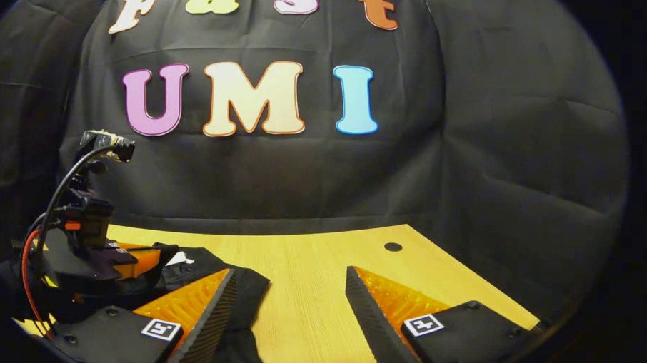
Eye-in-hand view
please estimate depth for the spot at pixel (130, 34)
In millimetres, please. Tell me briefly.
About 525 mm from the camera.
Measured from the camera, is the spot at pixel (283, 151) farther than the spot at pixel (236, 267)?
yes
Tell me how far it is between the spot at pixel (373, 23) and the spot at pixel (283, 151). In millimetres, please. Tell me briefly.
Around 767 mm.
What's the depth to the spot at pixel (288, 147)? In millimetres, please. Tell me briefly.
About 810 mm.
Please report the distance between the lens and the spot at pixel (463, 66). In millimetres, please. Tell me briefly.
Approximately 798 mm.
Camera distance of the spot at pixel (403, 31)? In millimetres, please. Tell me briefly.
829 mm, roughly.
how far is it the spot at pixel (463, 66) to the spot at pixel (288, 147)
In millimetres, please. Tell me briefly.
Roughly 890 mm in a straight line.
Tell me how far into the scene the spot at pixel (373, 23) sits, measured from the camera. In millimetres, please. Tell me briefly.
Close to 797 mm.
